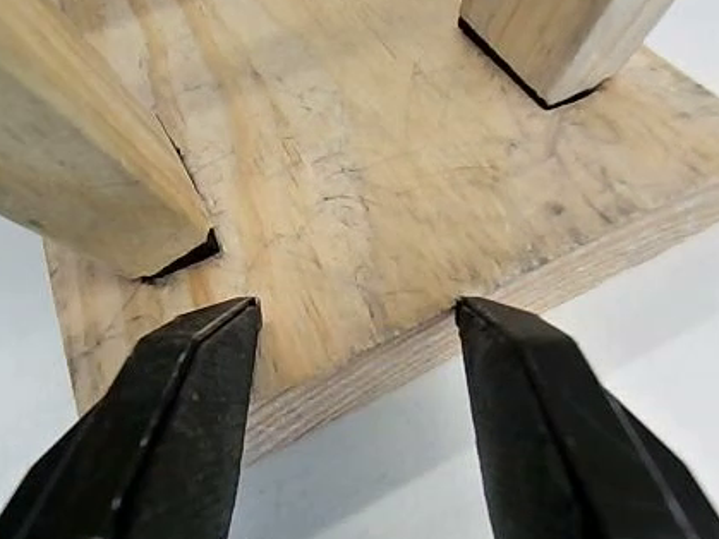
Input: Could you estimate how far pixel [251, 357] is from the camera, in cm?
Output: 9.1
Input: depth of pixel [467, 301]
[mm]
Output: 92
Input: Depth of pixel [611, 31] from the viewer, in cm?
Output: 10.3
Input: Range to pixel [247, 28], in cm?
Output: 15.2
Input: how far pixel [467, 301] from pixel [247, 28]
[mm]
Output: 108
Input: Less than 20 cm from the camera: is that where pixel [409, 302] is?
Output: yes
